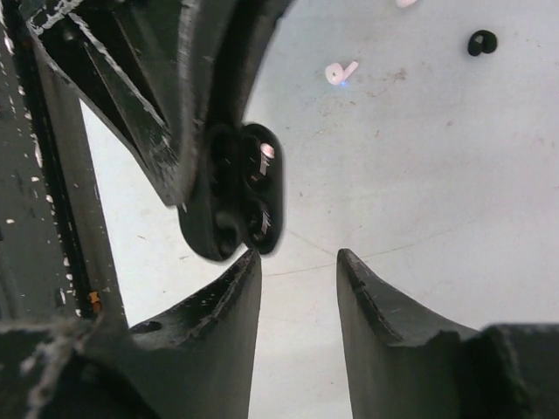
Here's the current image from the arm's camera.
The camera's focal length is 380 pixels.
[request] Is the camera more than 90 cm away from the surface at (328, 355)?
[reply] no
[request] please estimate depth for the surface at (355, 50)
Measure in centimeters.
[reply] 32.0
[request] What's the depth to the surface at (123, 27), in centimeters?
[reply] 13.1
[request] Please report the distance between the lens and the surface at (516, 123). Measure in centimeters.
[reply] 37.2
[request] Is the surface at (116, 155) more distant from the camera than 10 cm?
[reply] yes
